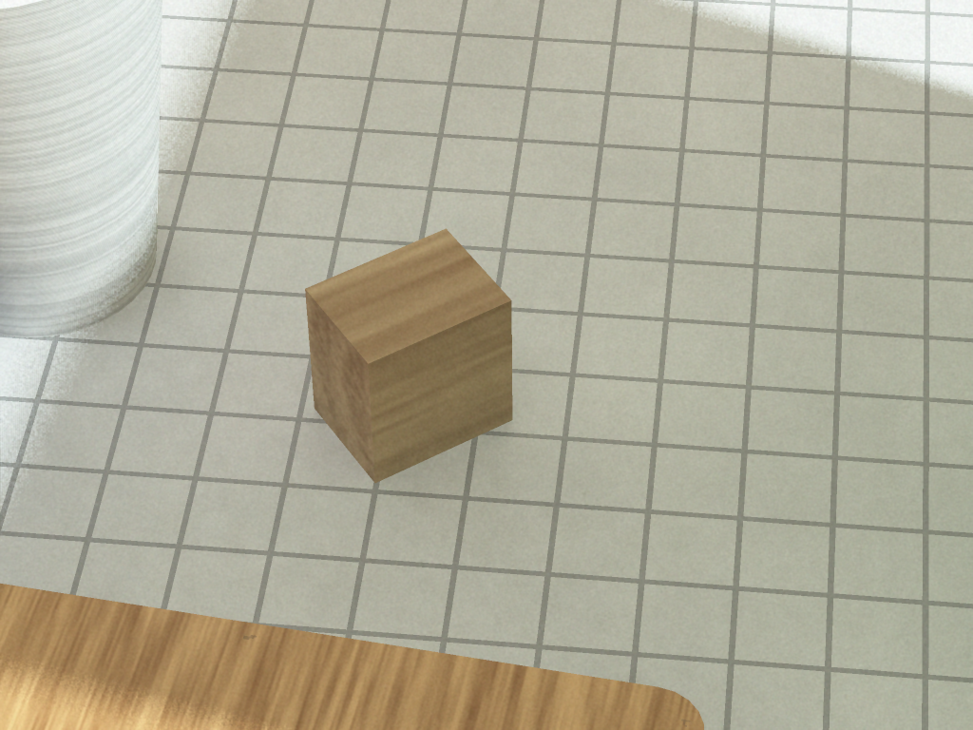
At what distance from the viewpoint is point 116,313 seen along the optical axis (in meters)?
0.645

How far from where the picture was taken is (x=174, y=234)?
0.663m

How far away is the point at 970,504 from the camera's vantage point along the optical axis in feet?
1.975

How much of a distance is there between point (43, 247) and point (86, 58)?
0.173 feet

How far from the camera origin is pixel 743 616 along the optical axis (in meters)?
0.582

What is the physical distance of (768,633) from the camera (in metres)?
0.578

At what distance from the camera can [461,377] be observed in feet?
1.975

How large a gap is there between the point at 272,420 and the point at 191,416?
0.017m

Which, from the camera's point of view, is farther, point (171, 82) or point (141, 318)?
point (171, 82)

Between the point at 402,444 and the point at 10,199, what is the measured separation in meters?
0.096

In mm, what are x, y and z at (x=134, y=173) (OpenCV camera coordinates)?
(-75, -41, 620)

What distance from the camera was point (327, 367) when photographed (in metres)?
0.606

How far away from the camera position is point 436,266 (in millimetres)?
603

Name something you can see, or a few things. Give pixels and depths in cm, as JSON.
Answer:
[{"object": "block", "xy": [410, 354], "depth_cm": 58.8}]

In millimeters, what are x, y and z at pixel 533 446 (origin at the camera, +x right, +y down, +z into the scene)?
(10, 17, 615)

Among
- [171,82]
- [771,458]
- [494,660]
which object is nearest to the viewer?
[494,660]

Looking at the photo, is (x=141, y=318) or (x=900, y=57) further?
(x=900, y=57)

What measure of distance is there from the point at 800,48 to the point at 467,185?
0.095 meters
